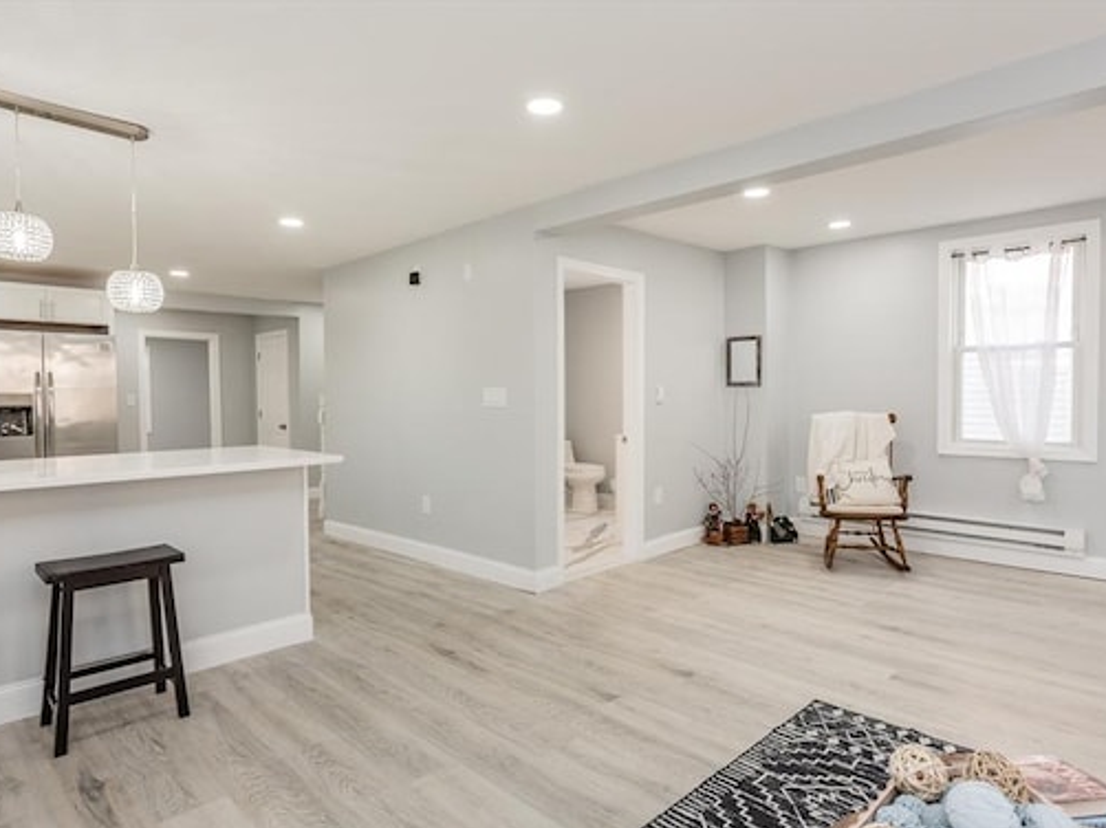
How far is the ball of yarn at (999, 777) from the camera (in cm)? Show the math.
Endpoints: (968, 758), (1032, 792)
True span ≈ 13.8 cm
Span in the image = √((1032 − 968)² + (792 − 758)²) = 72 px
Focal length ≈ 690 px
Distance from the camera = focal length × true span ÷ span in the image = 690 × 13.8 ÷ 72 = 132.2 cm
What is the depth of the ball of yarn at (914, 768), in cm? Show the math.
Endpoints: (887, 771), (949, 771)
True span ≈ 12.2 cm
Span in the image = 949 − 887 = 62 px
Distance from the camera = focal length × true span ÷ span in the image = 690 × 12.2 ÷ 62 = 135.8 cm
